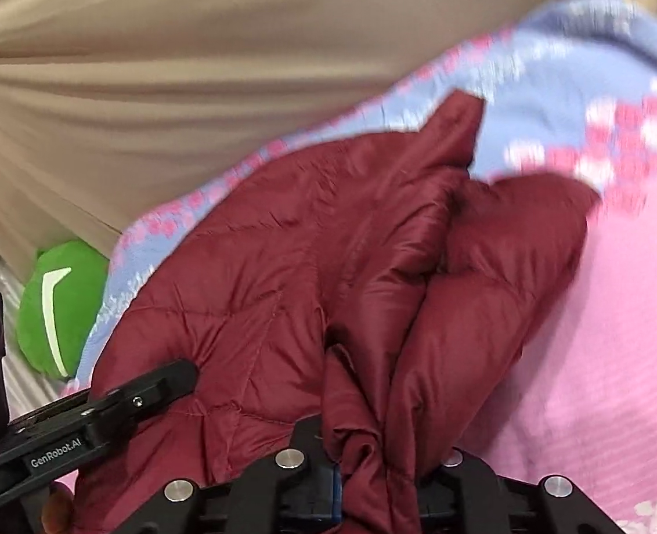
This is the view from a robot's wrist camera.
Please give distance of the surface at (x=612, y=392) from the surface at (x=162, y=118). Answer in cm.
66.7 cm.
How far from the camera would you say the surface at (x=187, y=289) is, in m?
0.180 m.
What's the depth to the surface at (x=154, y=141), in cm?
57.1 cm.
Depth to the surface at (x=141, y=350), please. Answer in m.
0.166 m.
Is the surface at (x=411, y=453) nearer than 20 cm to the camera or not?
Yes.
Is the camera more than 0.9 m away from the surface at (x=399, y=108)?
No.
